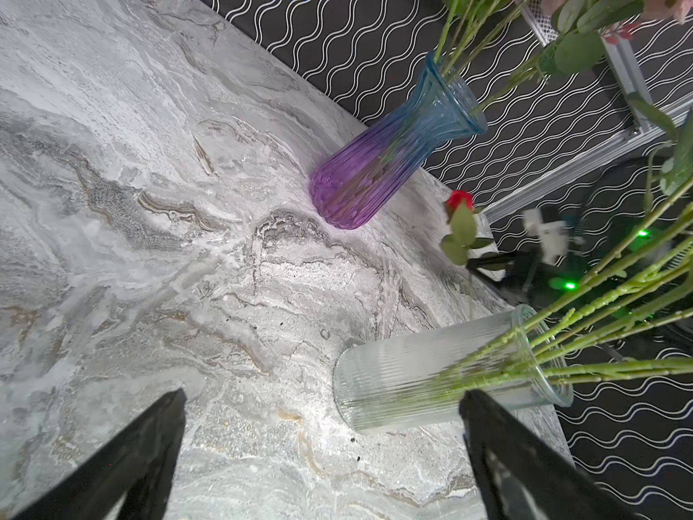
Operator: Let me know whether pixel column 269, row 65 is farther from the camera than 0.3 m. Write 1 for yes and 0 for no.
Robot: 1
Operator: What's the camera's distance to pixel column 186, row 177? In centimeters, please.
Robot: That's 30.2 cm.
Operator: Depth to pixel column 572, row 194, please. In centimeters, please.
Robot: Looks like 83.0 cm.
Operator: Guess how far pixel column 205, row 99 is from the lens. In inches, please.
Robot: Maybe 14.1 in.
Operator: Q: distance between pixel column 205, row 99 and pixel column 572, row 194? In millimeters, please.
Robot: About 926 mm, straight-line.
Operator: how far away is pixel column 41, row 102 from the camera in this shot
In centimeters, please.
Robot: 23.2 cm.
